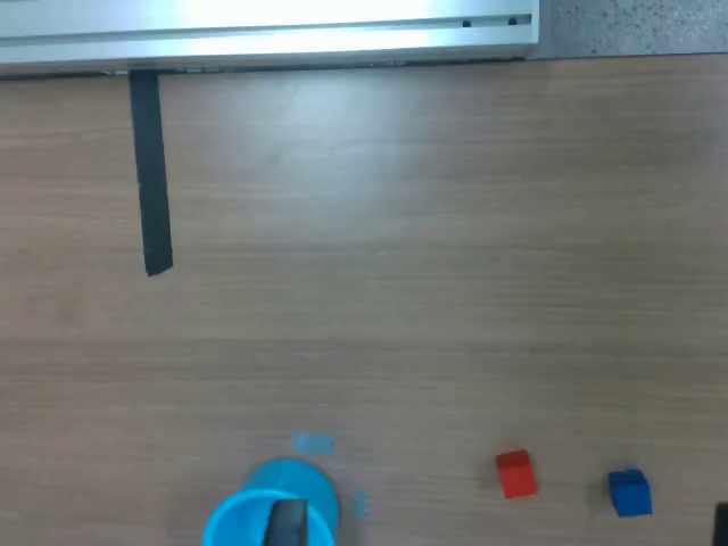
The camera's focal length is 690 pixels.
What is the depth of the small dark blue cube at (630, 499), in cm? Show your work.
Physical span: about 3.4 cm
Edge pixels: (627, 470), (633, 516)
Apparent span = sqrt((633 - 627)^2 + (516 - 470)^2) = 46 px
Distance = focal length * physical span / apparent span = 690 * 3.4 / 46 = 51.0 cm
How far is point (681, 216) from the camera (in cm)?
51.5
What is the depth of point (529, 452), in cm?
55.7
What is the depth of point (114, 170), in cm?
55.7
